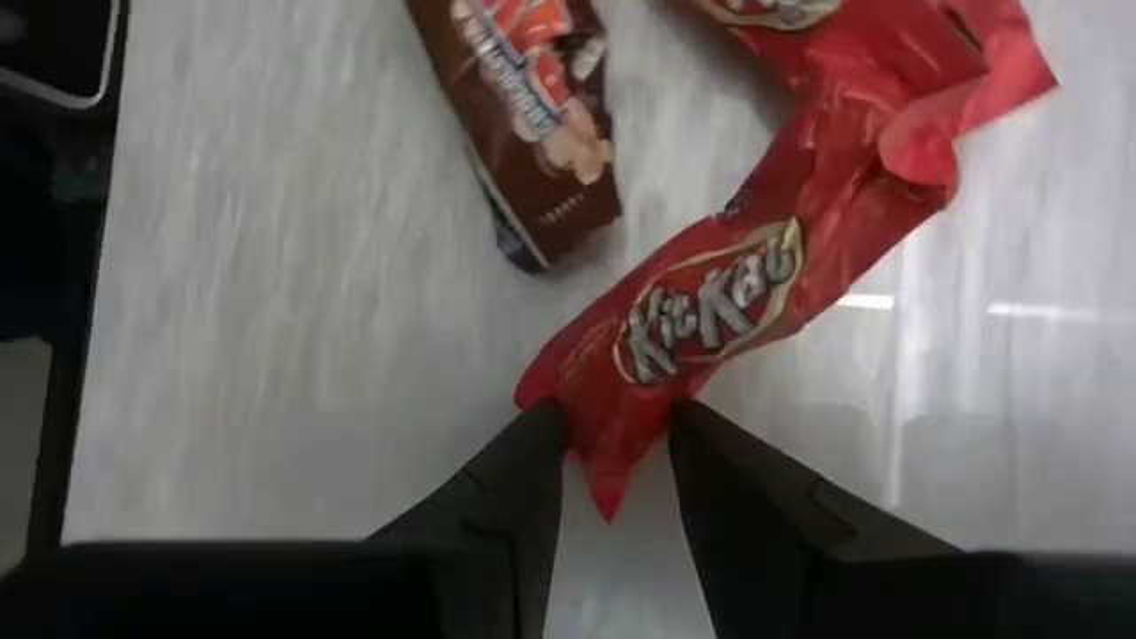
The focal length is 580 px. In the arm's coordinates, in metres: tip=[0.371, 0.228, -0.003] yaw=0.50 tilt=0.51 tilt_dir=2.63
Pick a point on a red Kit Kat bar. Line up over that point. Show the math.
Red Kit Kat bar: pixel (728, 309)
Where the gripper would land: (624, 418)
Offset right in the image: about 0.020 m
Offset up in the image: about 0.019 m
Image right, in the arm's axes = (cos(yaw), sin(yaw)) = (cos(0.50), sin(0.50)) = (0.878, 0.479)
Image up, in the arm's axes = (-sin(yaw), cos(yaw)) = (-0.479, 0.878)
Move = offset right * image right + offset up * image up = 0.020 * (0.878, 0.479) + 0.019 * (-0.479, 0.878) = (0.008, 0.026) m
Target = tip + move = (0.371, 0.228) + (0.008, 0.026) = (0.379, 0.254) m
Distance to move = sqrt(0.008^2 + 0.026^2) = 0.027 m
Already lined up (within 0.02 m)? 0.027 >= 0.02, so no
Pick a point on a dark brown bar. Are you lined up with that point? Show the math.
Dark brown bar: pixel (517, 89)
Where the gripper would land: (624, 418)
Offset right in the image: about -0.009 m
Offset up in the image: about 0.050 m
Image right, in the arm's axes = (cos(yaw), sin(yaw)) = (cos(0.50), sin(0.50)) = (0.878, 0.479)
Image up, in the arm's axes = (-sin(yaw), cos(yaw)) = (-0.479, 0.878)
Move = offset right * image right + offset up * image up = -0.009 * (0.878, 0.479) + 0.050 * (-0.479, 0.878) = (-0.032, 0.040) m
Target = tip + move = (0.371, 0.228) + (-0.032, 0.040) = (0.339, 0.268) m
Distance to move = sqrt((-0.032)^2 + 0.040^2) = 0.051 m
Lined up (within 0.02 m)? 0.051 >= 0.02, so no
